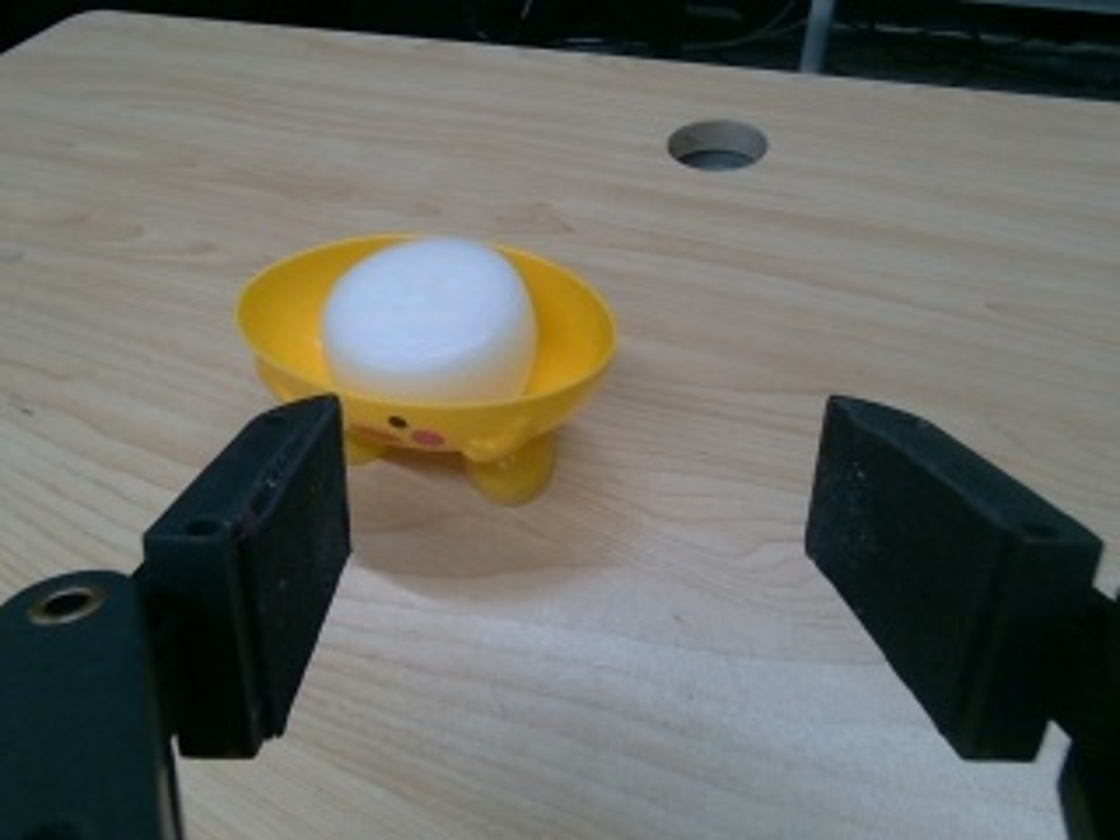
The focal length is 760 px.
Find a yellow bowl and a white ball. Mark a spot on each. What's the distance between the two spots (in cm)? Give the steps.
Yellow bowl: pixel (498, 432), depth ≈ 21.7 cm
White ball: pixel (428, 316), depth ≈ 22.1 cm
Offset in the image plane ≈ 3.9 cm
Depth offset = 22.1 − 21.7 = 0.4 cm
Total distance = √(offset in the image plane² + depth offset²) = √(3.9² + 0.4²) = 3.9 cm
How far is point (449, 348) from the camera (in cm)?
21.7
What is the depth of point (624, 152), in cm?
39.2
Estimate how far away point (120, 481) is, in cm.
28.0
